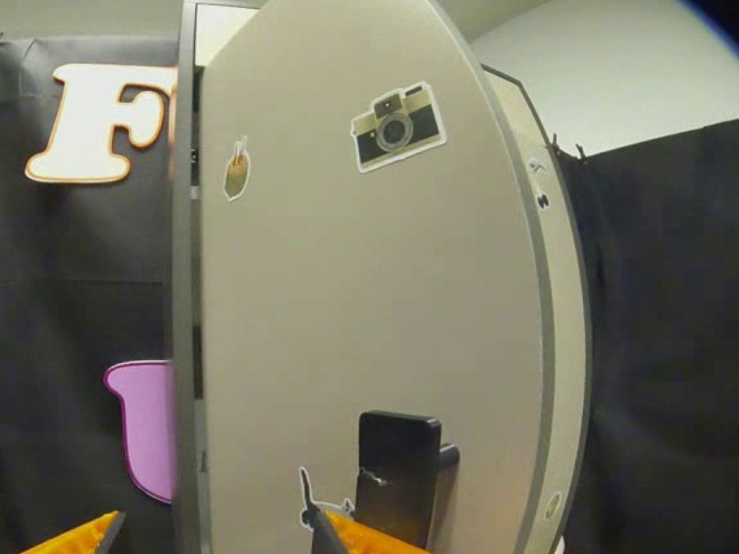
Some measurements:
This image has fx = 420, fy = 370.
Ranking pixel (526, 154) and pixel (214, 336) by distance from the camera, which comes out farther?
Pixel (526, 154)

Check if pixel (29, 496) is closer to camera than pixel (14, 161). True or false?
True

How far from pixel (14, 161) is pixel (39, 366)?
16.1 inches

